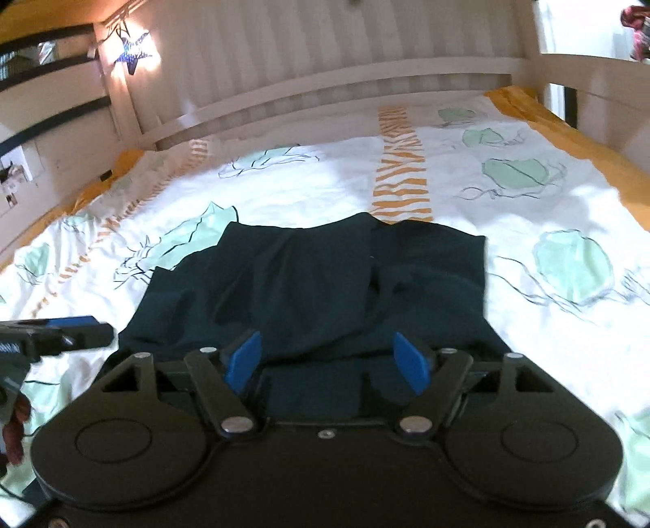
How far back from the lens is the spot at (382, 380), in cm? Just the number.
21.6
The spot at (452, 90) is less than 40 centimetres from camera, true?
no
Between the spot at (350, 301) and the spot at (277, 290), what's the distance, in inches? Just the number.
3.0
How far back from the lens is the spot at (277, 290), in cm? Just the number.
28.9
